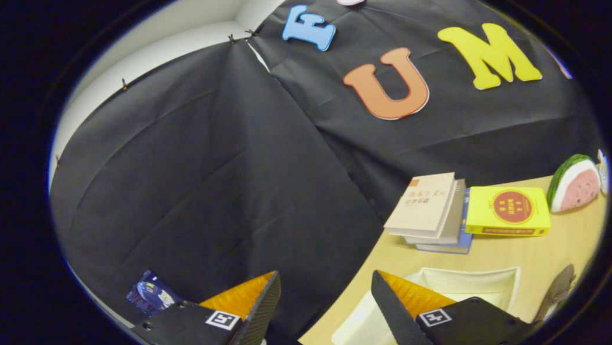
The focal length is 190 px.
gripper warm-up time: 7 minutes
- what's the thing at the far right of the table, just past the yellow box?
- It's an item that looks like a slice of watermelon.
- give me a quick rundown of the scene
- A two-jaw gripper with orange pads is over a light wood table holding books, a yellow box, a cream tray-like container and a watermelon-like item. Black fabric hangs behind it with big colored letters on it.
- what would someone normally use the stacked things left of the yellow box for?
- Reading.
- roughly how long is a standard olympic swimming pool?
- An Olympic swimming pool is 50 meters long.
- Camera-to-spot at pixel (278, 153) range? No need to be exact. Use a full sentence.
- Along the camera's viewing axis, the spot at pixel (278, 153) is 909 mm out.
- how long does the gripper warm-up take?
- The gripper warm-up takes 7 minutes.
